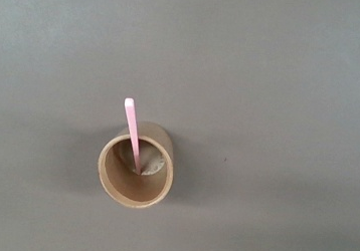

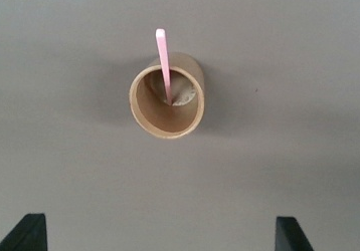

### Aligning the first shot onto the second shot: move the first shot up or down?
up

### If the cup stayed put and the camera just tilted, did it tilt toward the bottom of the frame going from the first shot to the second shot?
yes

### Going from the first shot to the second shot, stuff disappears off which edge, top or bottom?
top

